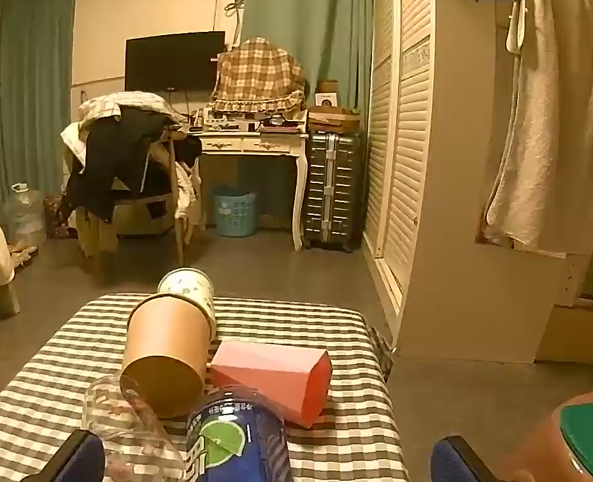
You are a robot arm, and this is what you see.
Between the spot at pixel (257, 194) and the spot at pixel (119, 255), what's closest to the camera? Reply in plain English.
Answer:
When the spot at pixel (257, 194) and the spot at pixel (119, 255) are compared by distance to the camera, the closer is the spot at pixel (119, 255).
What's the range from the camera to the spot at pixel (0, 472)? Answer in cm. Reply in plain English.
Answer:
The scene depth at the spot at pixel (0, 472) is 20 centimetres.
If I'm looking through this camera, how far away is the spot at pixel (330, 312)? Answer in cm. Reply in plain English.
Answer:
The spot at pixel (330, 312) is at a depth of 52 centimetres.
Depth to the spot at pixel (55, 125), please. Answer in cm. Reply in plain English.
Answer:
The spot at pixel (55, 125) lies at roughly 271 centimetres from the camera.
